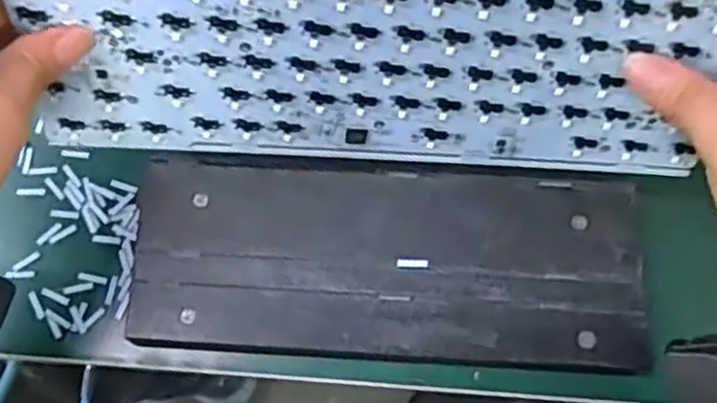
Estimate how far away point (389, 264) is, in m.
0.357
